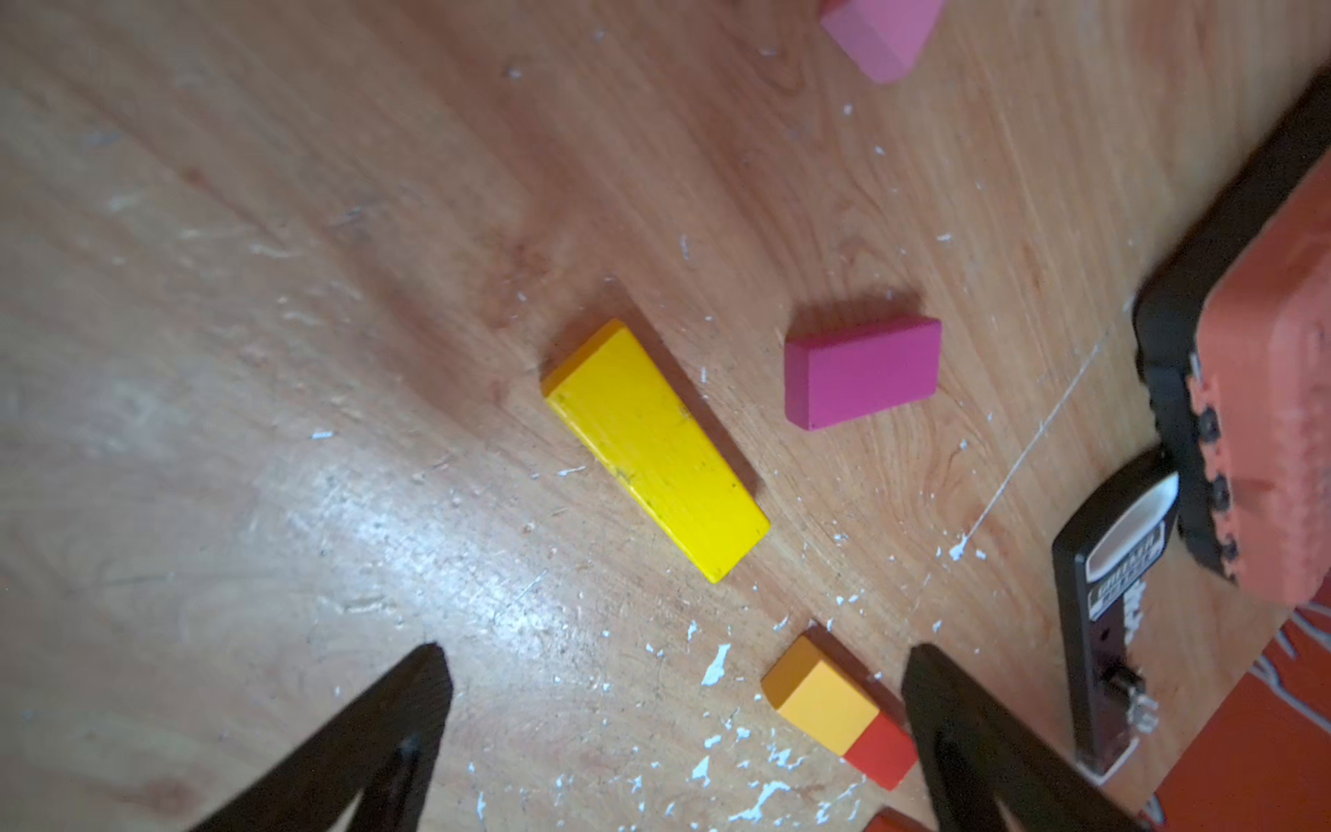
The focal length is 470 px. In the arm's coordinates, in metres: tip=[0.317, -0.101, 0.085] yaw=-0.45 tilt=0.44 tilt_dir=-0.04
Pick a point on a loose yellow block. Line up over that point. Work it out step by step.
Loose yellow block: pixel (656, 451)
Going straight down, the gripper lands at: (590, 505)
Gap right in the image ≈ 0.018 m
Gap up in the image ≈ 0.021 m
Image right, in the arm's axes = (cos(yaw), sin(yaw)) = (cos(-0.45), sin(-0.45)) = (0.900, -0.435)
Image up, in the arm's axes = (-sin(yaw), cos(yaw)) = (0.435, 0.900)
Move = gap right × image right + gap up × image up = 0.018 × (0.900, -0.435) + 0.021 × (0.435, 0.900) = (0.025, 0.011) m
Goal = tip + move = (0.317, -0.101) + (0.025, 0.011) = (0.342, -0.090) m
Distance to move = √(0.025² + 0.011²) = 0.027 m
Lined up already (within 0.02 m)? 0.027 ≥ 0.02, so no
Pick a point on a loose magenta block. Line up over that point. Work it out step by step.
Loose magenta block: pixel (859, 370)
Going straight down, the gripper lands at: (590, 505)
Gap right in the image ≈ 0.094 m
Gap up in the image ≈ 0.038 m
Image right, in the arm's axes = (cos(yaw), sin(yaw)) = (cos(-0.45), sin(-0.45)) = (0.900, -0.435)
Image up, in the arm's axes = (-sin(yaw), cos(yaw)) = (0.435, 0.900)
Move = gap right × image right + gap up × image up = 0.094 × (0.900, -0.435) + 0.038 × (0.435, 0.900) = (0.101, -0.007) m
Goal = tip + move = (0.317, -0.101) + (0.101, -0.007) = (0.418, -0.108) m
Distance to move = √(0.101² + (-0.007)²) = 0.101 m
Lined up already (within 0.02 m)? 0.101 ≥ 0.02, so no
